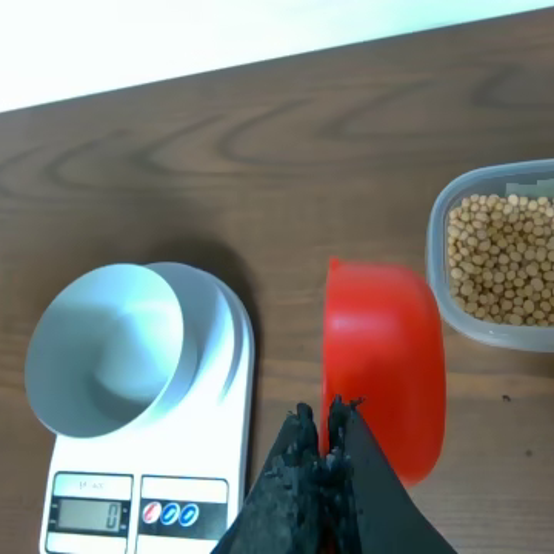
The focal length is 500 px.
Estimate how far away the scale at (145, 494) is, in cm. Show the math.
True size ≈ 14.1 cm
Opposite edges: (34, 408), (250, 408)
Size in pixels = 250 - 34 = 216 px
Distance = focal length × true size / size in pixels = 500 × 14.1 / 216 = 32.6 cm
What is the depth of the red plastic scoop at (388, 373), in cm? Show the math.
True size ≈ 2.8 cm
Opposite edges: (324, 371), (444, 375)
Size in pixels = √((444 - 324)² + (375 - 371)²) = 120 px
Distance = focal length × true size / size in pixels = 500 × 2.8 / 120 = 11.7 cm
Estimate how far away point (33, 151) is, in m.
0.558
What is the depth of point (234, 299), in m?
0.387
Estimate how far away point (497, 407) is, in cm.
33.0
